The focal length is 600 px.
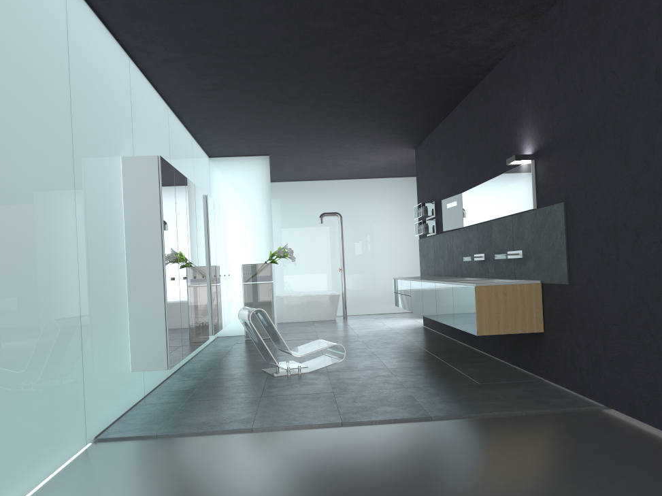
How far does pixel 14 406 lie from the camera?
3.67 m

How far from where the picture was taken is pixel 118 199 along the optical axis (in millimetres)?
6090

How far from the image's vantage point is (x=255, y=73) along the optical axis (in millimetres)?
7555

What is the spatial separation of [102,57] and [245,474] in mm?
4122

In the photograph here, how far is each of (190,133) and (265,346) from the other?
4728 mm

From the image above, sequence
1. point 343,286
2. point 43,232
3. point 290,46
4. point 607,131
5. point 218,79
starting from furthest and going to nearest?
1. point 343,286
2. point 218,79
3. point 290,46
4. point 607,131
5. point 43,232

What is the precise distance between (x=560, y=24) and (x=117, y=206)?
4663mm

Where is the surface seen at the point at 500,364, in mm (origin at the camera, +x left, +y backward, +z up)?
(-2160, -7624, -1483)

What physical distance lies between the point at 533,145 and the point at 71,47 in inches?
182

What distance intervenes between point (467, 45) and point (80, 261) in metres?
4.77

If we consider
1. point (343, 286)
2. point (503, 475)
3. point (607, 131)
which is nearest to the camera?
point (503, 475)

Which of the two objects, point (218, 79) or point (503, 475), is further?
point (218, 79)

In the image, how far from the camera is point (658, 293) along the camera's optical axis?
14.4 ft

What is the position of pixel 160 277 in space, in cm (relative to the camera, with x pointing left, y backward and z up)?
(176, -623, -31)

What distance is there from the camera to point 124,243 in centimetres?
619

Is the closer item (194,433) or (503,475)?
(503,475)

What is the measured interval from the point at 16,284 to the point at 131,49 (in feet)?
12.1

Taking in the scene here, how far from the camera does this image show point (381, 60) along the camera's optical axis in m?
7.31

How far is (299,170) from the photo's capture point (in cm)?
1497

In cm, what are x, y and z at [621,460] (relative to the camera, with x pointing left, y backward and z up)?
(-189, -386, -138)

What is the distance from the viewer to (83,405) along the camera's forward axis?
4.80 m

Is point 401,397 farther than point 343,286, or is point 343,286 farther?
point 343,286

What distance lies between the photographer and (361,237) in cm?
1673
